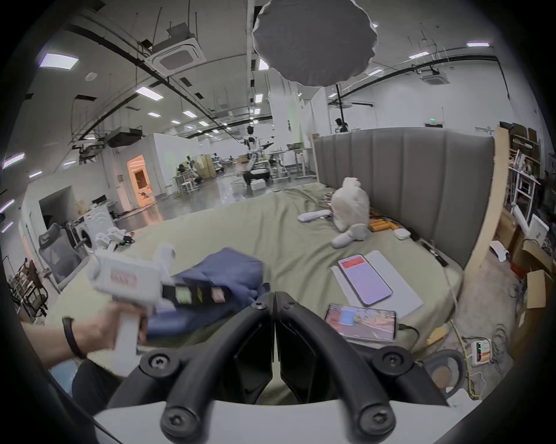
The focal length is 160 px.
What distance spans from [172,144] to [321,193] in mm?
8374

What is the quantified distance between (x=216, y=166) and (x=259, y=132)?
104.99 inches

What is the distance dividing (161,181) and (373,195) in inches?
312.87

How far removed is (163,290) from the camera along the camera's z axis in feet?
0.588

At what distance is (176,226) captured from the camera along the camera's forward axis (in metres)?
0.974

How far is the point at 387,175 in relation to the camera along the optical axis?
0.525 meters

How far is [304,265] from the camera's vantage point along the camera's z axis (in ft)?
1.482

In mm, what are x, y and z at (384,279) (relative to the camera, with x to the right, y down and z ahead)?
(258, 138, 333)

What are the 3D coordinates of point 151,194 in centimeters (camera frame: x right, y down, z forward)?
(-597.4, -134.1, 621.0)

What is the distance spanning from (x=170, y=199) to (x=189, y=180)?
43.53 inches

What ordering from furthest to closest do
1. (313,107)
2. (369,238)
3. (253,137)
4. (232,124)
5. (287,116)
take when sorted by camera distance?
(232,124) → (287,116) → (253,137) → (313,107) → (369,238)

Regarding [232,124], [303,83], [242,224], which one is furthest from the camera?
[232,124]

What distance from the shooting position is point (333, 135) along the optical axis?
0.837 meters

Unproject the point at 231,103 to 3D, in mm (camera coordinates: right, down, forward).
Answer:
(-2350, -6006, 6719)

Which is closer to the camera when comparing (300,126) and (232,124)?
(300,126)

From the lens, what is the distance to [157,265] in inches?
7.37

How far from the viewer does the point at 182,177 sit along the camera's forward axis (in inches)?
237.11

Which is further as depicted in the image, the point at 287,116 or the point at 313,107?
the point at 287,116

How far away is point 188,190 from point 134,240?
520.6 cm

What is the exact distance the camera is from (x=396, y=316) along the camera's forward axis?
23.7cm

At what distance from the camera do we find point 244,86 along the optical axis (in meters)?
6.102

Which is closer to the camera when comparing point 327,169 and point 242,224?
point 242,224

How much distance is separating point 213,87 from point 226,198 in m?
6.715
